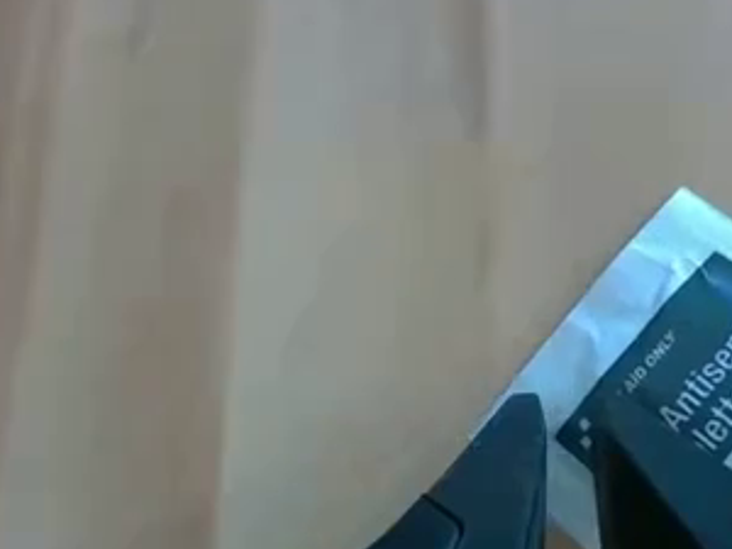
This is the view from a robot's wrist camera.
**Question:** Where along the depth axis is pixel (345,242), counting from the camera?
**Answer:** 13.8 cm

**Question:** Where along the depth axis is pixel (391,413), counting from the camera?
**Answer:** 12.4 cm

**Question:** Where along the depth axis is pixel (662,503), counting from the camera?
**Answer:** 7.3 cm

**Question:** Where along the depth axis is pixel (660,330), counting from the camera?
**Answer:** 10.9 cm

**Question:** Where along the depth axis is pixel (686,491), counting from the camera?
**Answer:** 7.2 cm

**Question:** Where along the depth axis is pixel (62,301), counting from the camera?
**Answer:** 15.7 cm

